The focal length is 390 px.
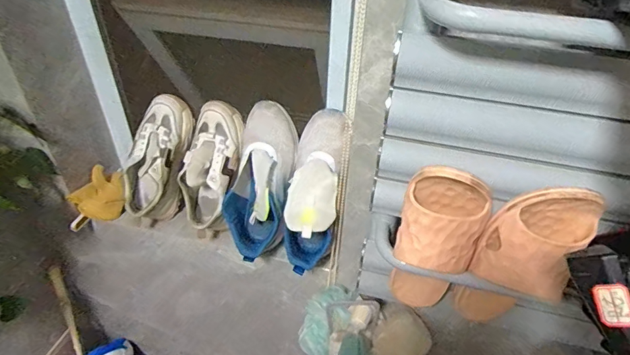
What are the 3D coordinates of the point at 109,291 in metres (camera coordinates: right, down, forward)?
(-0.515, 0.286, 0.986)

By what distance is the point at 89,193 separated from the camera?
82.7 centimetres

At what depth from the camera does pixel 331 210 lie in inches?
25.96

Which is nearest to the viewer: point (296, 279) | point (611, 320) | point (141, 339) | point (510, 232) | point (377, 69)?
point (611, 320)

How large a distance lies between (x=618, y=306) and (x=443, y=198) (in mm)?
234

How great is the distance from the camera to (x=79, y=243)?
0.895 m

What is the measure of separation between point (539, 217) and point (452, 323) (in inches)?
16.60

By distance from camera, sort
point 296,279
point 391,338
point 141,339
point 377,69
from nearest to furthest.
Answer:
point 377,69 < point 391,338 < point 296,279 < point 141,339

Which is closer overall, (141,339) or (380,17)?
(380,17)

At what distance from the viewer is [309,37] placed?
0.819 metres

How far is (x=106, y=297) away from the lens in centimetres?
99.3

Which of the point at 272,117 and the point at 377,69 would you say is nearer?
the point at 377,69

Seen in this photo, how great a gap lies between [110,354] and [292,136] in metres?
0.814

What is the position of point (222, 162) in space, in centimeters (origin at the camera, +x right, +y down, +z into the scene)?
(-17.8, -2.8, 75.5)

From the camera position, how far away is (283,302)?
882 mm

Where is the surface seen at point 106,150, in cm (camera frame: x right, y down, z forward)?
(-46.2, -5.9, 87.4)

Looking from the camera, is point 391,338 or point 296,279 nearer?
point 391,338

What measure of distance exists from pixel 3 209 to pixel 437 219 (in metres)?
0.790

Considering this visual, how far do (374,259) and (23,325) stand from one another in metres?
0.875

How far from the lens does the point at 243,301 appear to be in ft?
3.051

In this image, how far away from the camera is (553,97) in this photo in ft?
1.344

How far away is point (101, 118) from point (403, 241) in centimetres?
69.2

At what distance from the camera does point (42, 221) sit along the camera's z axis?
82.0 centimetres
